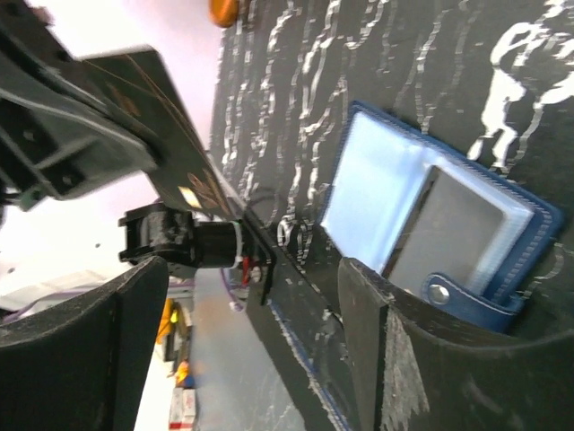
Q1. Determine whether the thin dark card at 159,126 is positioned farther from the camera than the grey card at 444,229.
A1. Nope.

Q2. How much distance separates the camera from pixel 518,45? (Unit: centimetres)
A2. The depth is 18.4 centimetres.

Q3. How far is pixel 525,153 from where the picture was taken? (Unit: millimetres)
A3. 179 millimetres or so.

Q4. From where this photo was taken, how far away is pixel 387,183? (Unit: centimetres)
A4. I'd estimate 24.8 centimetres.

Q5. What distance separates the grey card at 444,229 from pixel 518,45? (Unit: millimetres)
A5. I'd say 92 millimetres.

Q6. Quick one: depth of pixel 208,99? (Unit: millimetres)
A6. Around 731 millimetres.

